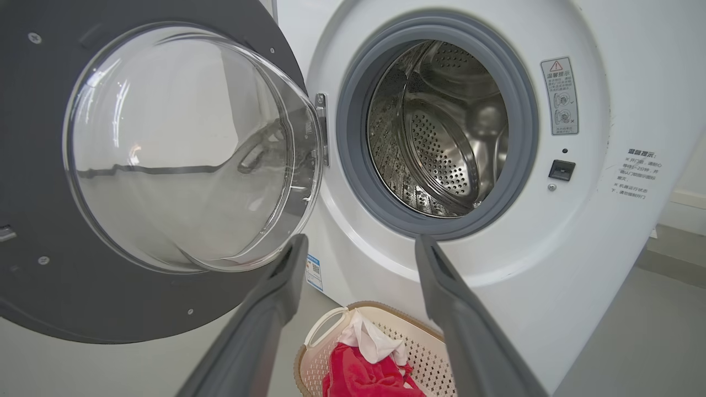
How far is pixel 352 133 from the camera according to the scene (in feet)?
1.692

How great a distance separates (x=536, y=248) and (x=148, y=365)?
765 mm

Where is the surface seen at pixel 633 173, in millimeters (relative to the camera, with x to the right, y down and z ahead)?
(273, -24, 246)

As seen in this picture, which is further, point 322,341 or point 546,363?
point 322,341

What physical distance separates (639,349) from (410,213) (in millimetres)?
640

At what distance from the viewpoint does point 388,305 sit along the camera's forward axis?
1.815 ft

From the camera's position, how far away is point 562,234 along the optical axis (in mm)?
310

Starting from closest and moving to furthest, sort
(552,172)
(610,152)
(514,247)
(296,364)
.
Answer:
(610,152)
(552,172)
(514,247)
(296,364)

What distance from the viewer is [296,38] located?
0.476 meters

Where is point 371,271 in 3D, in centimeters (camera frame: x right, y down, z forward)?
(4.5, 14.9, 55.3)

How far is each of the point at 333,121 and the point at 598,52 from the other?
0.378 meters

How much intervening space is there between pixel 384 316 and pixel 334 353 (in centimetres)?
11.6

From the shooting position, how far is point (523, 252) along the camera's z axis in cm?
35.4

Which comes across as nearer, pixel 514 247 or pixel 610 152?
pixel 610 152

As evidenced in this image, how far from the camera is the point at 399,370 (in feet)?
1.646

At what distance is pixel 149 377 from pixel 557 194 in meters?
0.790

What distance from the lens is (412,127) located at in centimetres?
75.0

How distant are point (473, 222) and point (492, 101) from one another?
36.9cm

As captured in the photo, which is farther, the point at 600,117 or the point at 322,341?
the point at 322,341

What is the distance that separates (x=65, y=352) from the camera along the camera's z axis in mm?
589

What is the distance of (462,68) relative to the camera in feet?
1.990

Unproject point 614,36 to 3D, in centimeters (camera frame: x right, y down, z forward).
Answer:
(23.8, -14.6, 22.5)

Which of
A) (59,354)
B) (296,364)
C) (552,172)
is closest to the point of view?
(552,172)
